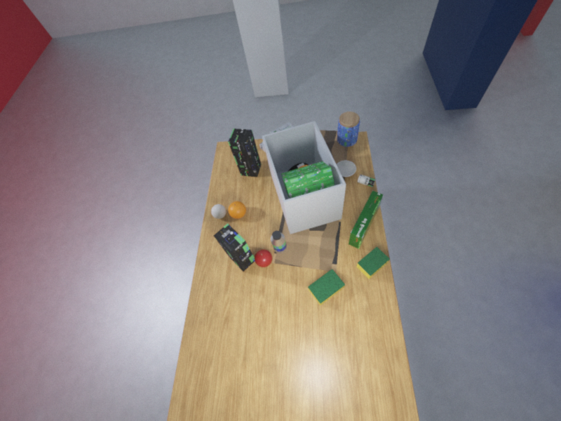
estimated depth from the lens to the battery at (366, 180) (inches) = 43.8
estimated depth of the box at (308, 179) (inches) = 35.4
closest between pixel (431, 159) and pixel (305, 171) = pixel (305, 171)
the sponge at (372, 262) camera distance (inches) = 36.9
